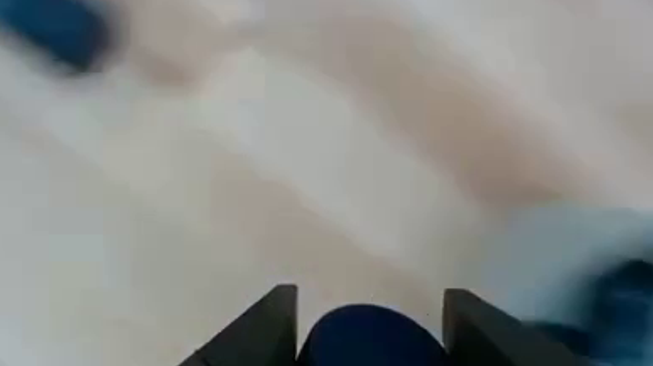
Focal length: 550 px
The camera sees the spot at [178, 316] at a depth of 22.5 centimetres.
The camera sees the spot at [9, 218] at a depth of 21.3 centimetres.
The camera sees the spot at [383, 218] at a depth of 22.5 centimetres.
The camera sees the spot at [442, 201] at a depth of 22.6 centimetres.
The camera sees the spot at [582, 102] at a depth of 22.4 centimetres.
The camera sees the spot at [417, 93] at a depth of 21.8 centimetres.
